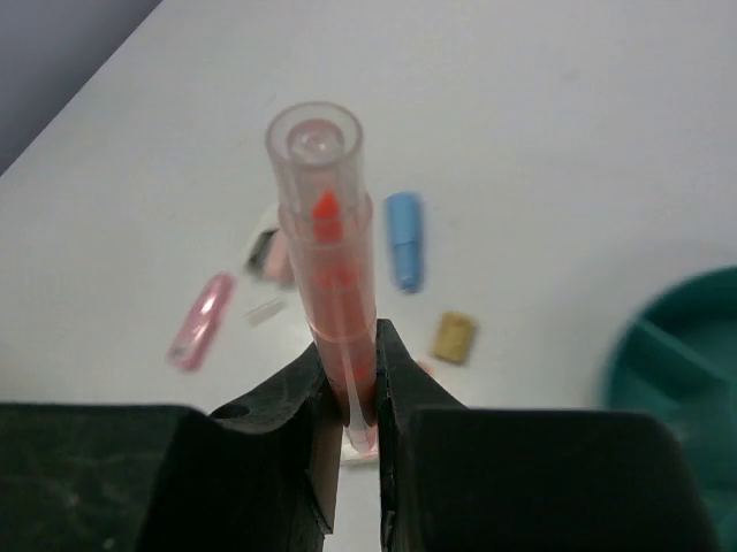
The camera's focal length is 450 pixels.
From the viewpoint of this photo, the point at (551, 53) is 15.6 inches away.
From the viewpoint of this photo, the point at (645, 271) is 11.8 inches away.
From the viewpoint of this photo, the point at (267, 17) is 21.0 inches away.
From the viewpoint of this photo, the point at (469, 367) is 12.1 inches away.
